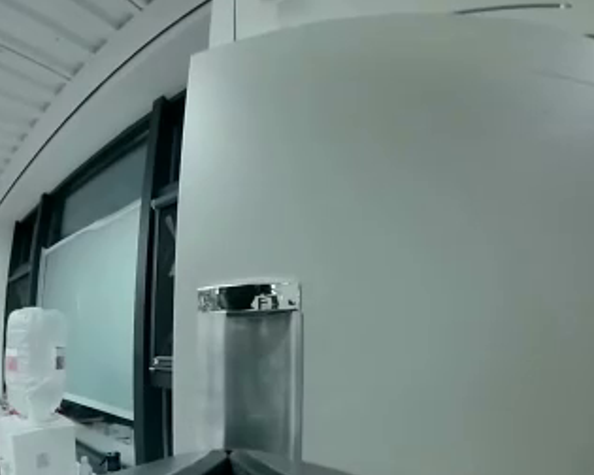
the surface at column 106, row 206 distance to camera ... 1.76 meters
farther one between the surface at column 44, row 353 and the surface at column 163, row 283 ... the surface at column 163, row 283
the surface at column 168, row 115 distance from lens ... 1.61 meters
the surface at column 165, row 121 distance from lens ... 1.57 meters
